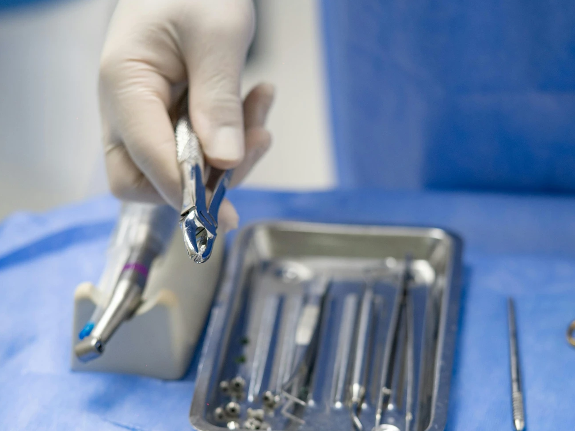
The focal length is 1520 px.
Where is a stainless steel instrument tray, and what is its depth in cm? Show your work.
Position in the image: (335, 303)
Edge pixels: (194, 392), (460, 286)
Span in the image = sqrt((460 - 194)^2 + (392 - 286)^2) = 286 px
True span ≈ 16.7 cm
Depth = focal length * true span / span in the image = 1520 * 16.7 / 286 = 88.8 cm
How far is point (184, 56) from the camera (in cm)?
85.5
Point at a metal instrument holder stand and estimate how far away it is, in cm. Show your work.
Position in the image: (158, 316)
Edge pixels: (83, 371), (224, 252)
Span in the image = sqrt((224 - 83)^2 + (371 - 252)^2) = 185 px
True span ≈ 10.4 cm
Depth = focal length * true span / span in the image = 1520 * 10.4 / 185 = 85.4 cm
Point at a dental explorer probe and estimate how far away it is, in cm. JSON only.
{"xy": [517, 387], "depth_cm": 83.0}
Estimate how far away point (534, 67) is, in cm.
97.9
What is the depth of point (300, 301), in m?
0.913
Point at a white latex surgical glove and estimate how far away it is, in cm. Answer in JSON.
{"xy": [180, 17], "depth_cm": 84.2}
